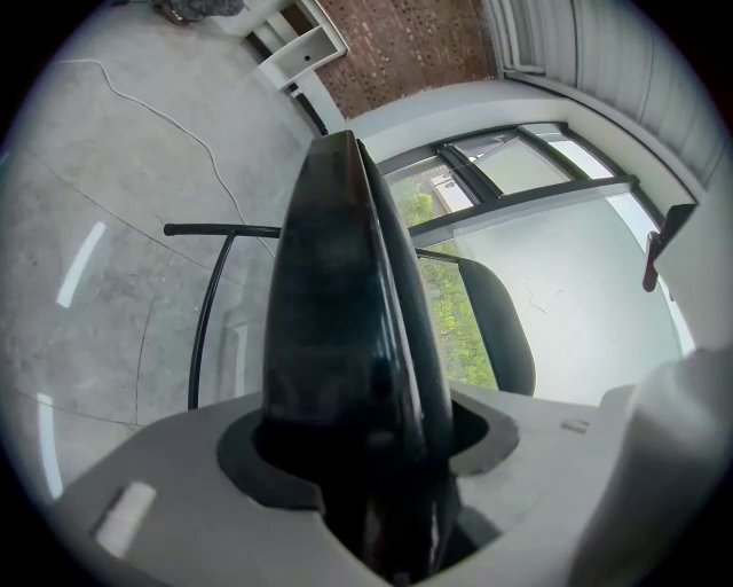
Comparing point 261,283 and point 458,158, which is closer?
point 261,283

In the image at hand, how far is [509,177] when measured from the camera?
0.890 metres

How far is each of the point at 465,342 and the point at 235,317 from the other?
2.906 ft

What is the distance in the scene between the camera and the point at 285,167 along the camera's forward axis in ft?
2.601

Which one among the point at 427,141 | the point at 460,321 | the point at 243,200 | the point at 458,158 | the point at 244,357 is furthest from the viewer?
the point at 427,141

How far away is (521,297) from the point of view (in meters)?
0.627

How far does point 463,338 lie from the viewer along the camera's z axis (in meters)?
0.726

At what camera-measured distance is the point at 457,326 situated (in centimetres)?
75.7

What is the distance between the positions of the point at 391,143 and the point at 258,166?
105.8cm

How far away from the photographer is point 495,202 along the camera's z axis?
2.330ft

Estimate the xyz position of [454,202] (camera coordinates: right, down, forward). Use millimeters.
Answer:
(600, -650, 1047)

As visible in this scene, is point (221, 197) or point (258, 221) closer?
point (221, 197)

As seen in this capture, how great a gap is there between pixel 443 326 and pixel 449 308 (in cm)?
9.1

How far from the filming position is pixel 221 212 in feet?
1.372

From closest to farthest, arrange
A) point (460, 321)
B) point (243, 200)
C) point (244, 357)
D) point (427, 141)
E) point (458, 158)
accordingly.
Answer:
1. point (244, 357)
2. point (243, 200)
3. point (460, 321)
4. point (458, 158)
5. point (427, 141)

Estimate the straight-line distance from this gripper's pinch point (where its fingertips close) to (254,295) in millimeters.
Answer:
535

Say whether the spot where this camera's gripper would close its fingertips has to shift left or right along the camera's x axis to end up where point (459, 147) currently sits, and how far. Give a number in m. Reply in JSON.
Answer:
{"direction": "right", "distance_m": 0.753}

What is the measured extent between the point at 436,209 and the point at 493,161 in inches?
28.46

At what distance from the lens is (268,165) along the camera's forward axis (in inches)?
26.05

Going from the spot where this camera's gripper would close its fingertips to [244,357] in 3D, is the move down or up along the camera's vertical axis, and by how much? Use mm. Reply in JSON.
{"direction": "down", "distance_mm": 118}

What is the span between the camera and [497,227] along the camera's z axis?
78.2 centimetres

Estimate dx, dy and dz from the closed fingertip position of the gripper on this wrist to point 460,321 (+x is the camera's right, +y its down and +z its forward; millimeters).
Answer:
(433, 71, 647)

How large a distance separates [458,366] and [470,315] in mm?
241

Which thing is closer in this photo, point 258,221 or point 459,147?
point 258,221

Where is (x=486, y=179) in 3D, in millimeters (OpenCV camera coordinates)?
(716, -704, 809)

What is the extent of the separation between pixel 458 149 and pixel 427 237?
103.0 cm

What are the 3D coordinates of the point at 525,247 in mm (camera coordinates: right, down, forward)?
(798, -246, 682)
